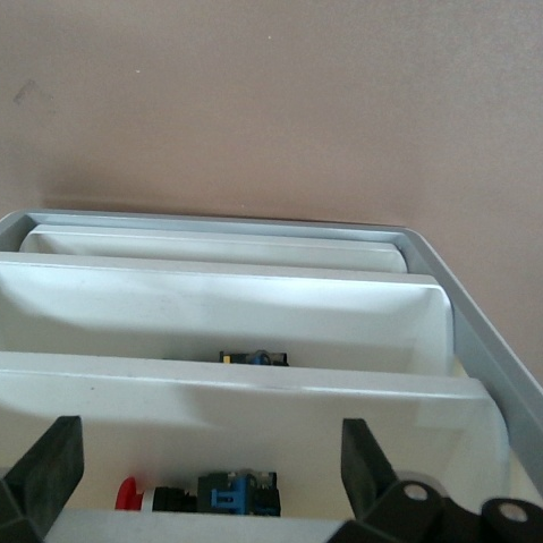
Prompt: How far do I shift left or right to line up with the beige drawer at (204,391) in mm? Answer in a sentence.
Response: The lateral shift required before the jaws line up with the beige drawer at (204,391) is 4 mm left.

Prompt: If I'm the end effector, what's the offset to the red cap at (127,495) from my fingertips in mm? Answer in a sentence.
Response: The move that takes the tool tip to the red cap at (127,495), in its own frame, is 45 mm left, 49 mm down and 45 mm forward.

Prompt: How far should the end effector advance along its axis to be level with the beige drawer at (204,391) in mm? Answer in a sentence.
Response: Measured along the approach axis, the fingertips are short of the beige drawer at (204,391) by 18 mm.

